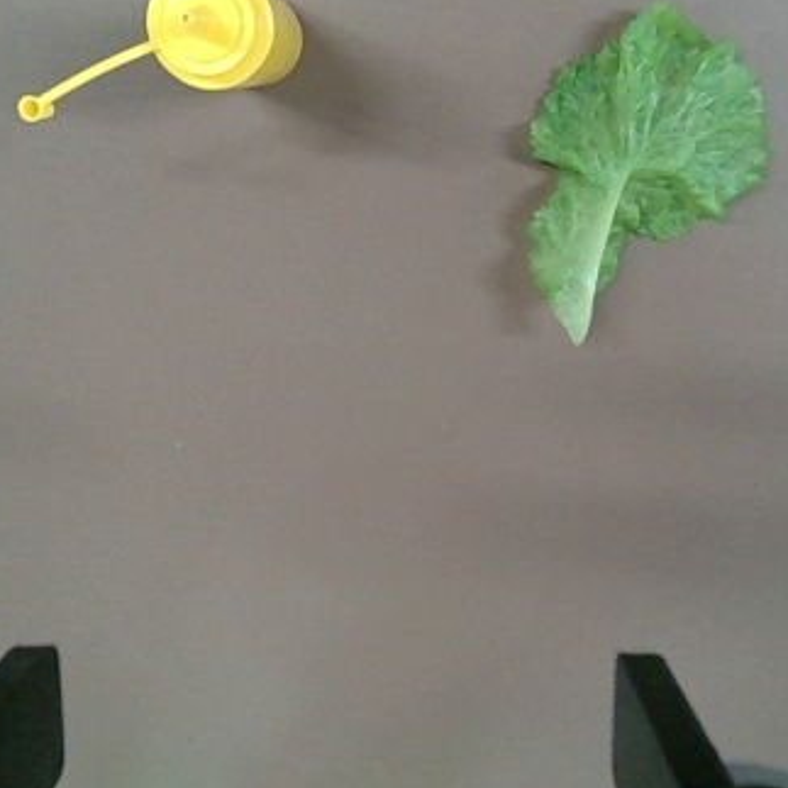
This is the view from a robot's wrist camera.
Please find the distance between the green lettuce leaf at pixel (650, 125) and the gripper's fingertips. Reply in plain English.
Straight-line range from the fingertips to the green lettuce leaf at pixel (650, 125): 0.385 m.

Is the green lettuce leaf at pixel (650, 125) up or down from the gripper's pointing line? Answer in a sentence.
To aim directly at the green lettuce leaf at pixel (650, 125), the end effector must shift, in its own frame, up.

